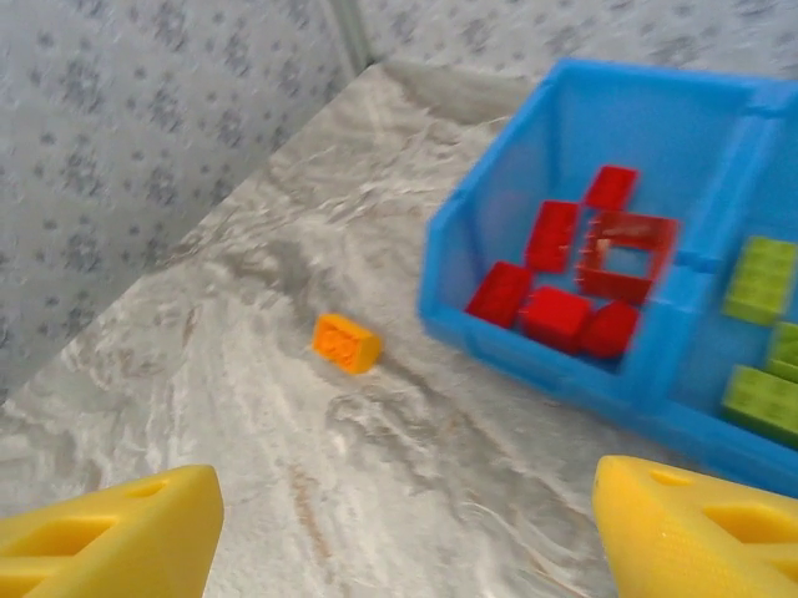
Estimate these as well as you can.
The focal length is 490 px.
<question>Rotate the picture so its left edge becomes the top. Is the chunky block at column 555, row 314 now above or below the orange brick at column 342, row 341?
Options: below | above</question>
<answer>below</answer>
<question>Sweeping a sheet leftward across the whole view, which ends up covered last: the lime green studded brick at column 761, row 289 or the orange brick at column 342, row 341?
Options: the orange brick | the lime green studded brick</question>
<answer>the orange brick</answer>
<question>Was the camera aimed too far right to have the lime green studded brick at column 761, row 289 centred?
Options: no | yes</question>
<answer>no</answer>
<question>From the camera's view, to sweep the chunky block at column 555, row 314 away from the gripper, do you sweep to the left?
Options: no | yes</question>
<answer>no</answer>
